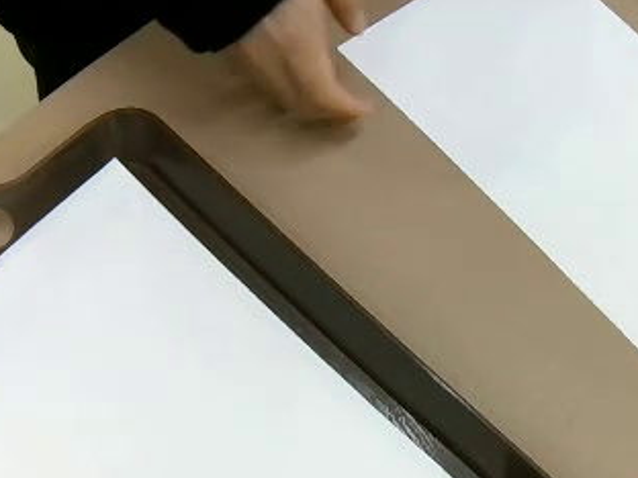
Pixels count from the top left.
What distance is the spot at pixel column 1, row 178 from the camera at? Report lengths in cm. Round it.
43 centimetres
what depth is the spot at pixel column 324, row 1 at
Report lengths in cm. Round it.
46 centimetres
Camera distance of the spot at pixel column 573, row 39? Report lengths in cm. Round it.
52 centimetres
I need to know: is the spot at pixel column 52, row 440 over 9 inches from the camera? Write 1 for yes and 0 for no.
1
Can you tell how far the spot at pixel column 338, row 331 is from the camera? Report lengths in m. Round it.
0.40 metres
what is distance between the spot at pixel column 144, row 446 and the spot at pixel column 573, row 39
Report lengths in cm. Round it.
41 centimetres
